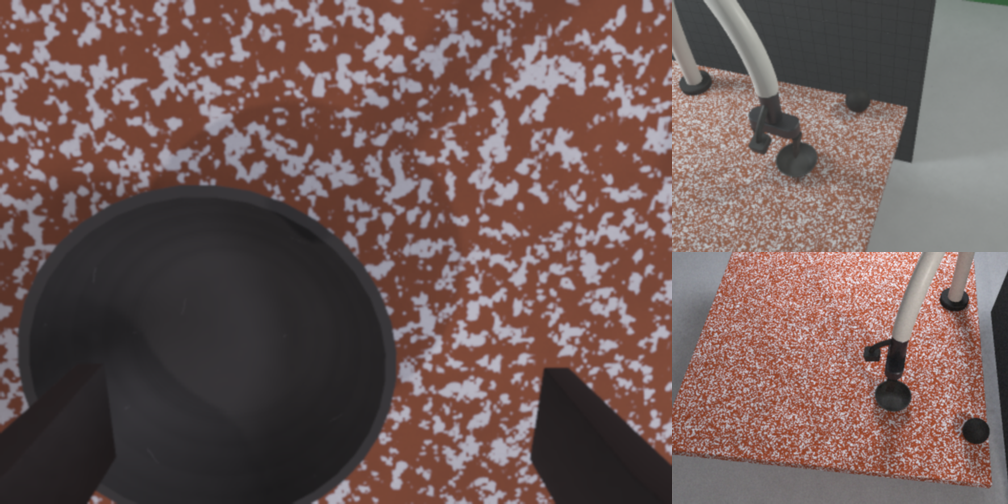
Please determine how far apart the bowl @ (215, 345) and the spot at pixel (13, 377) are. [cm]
approximately 6.8 centimetres
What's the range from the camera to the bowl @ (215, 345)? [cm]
approximately 15.5 centimetres
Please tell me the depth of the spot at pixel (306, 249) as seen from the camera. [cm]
approximately 13.7 centimetres
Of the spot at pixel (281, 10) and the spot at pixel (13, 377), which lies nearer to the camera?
the spot at pixel (281, 10)
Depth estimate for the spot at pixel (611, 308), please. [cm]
approximately 16.1 centimetres
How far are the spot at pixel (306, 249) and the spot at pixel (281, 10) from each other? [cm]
approximately 6.6 centimetres
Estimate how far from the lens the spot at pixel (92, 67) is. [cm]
approximately 13.7 centimetres
